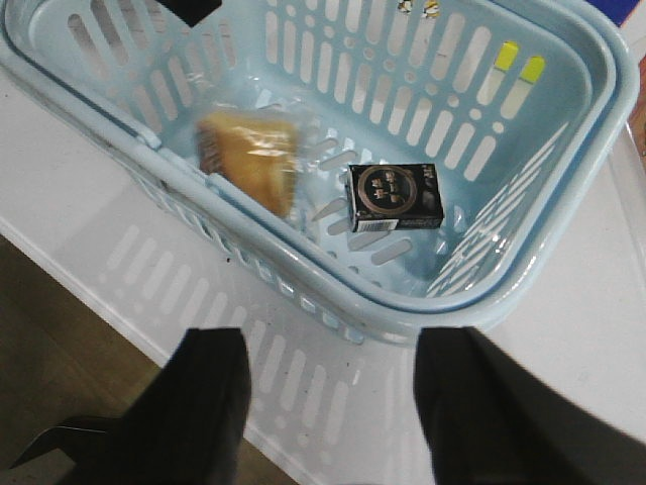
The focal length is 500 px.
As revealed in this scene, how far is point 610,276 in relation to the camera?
41.7cm

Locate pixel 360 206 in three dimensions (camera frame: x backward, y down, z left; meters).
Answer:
(-0.396, -0.019, -0.033)

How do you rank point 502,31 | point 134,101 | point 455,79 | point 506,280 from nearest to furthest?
point 506,280 < point 502,31 < point 455,79 < point 134,101

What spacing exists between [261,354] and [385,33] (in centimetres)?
25.4

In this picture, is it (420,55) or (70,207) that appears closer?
(420,55)

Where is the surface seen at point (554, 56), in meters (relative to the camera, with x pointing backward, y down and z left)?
(-0.298, -0.104, -0.140)

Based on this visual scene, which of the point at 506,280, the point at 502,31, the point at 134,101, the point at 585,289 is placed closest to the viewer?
the point at 506,280

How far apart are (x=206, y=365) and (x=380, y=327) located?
117mm

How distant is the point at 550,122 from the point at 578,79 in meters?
0.033

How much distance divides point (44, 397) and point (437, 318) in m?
1.106

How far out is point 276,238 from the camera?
21.6cm

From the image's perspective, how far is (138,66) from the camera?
368 mm

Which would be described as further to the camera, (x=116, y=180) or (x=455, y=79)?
(x=116, y=180)

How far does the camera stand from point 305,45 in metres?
0.423

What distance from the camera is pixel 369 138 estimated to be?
45.0 centimetres

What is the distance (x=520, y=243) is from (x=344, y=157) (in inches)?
9.77

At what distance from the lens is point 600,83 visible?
27.0 cm

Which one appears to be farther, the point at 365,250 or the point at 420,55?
the point at 365,250

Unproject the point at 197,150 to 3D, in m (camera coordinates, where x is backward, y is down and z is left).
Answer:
(-0.438, -0.071, 0.108)

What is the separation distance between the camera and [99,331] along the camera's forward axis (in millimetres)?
1121

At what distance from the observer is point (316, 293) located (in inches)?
8.31

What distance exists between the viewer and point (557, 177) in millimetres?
235

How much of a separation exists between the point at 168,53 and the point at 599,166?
1.014 ft
